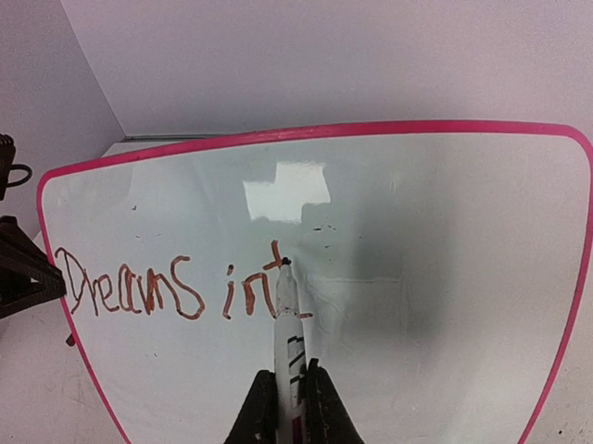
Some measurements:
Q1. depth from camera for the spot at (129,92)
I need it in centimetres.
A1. Looks like 70 cm.

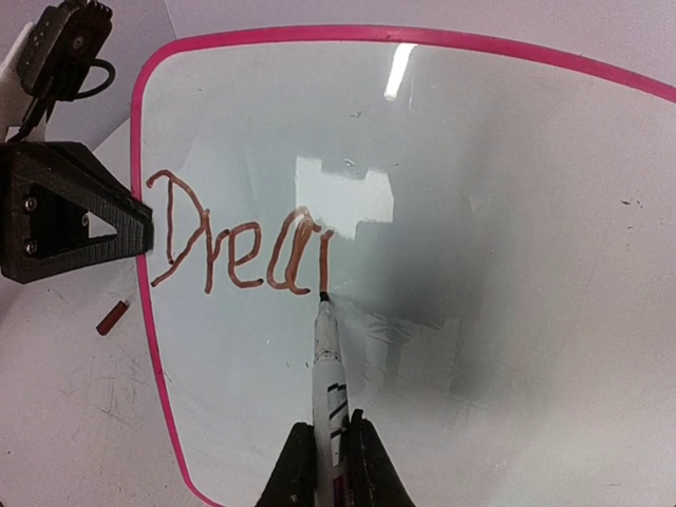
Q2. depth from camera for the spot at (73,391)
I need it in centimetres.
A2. Looks like 30 cm.

